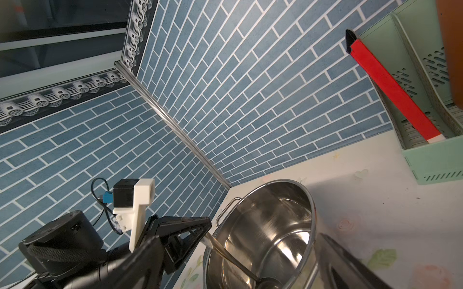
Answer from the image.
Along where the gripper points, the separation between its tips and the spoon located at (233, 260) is 13.9cm.
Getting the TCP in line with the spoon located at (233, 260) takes 0.3cm left and 24.8cm down.
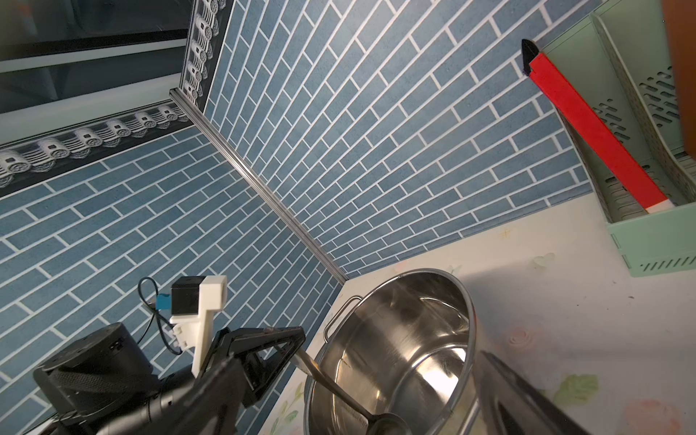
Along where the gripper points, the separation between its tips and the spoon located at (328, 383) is 14.0cm.
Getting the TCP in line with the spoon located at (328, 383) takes 3.2cm left and 23.2cm down.
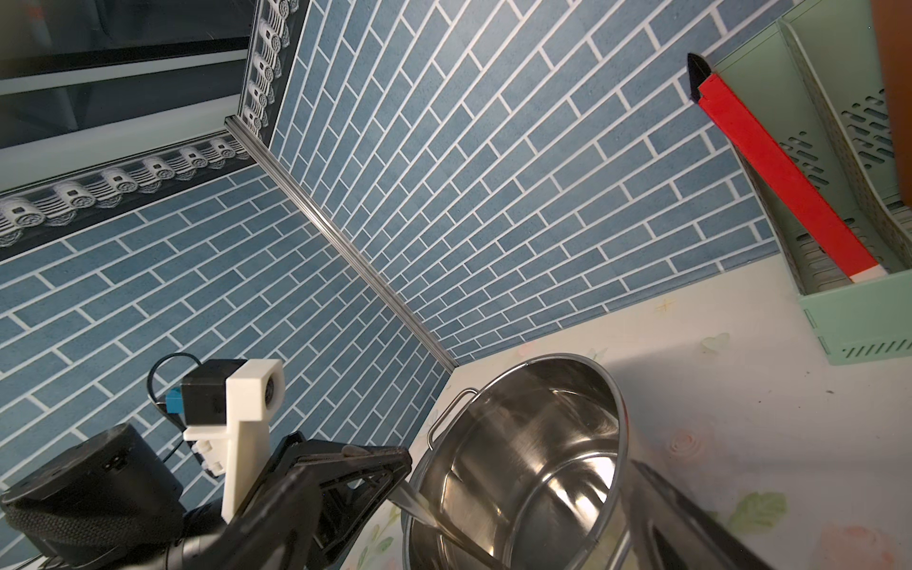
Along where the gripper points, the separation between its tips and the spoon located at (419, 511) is 10.0cm.
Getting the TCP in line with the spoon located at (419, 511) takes 3.5cm left and 17.9cm down.
